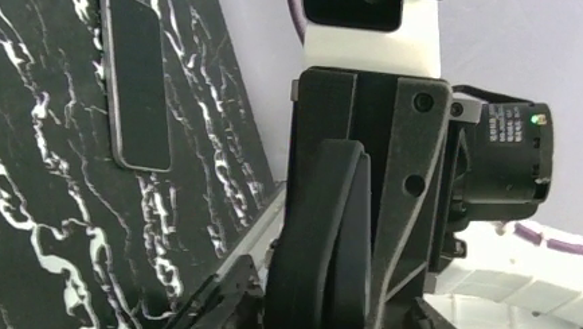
(1) how much left or right till im lined up with the dark flat slab located at (138, 78)
Solution: Left: 17 cm
(2) Project the fingertip-to-dark flat slab located at (138, 78) vector onto the approach axis: how long is it?
Solution: Around 33 cm
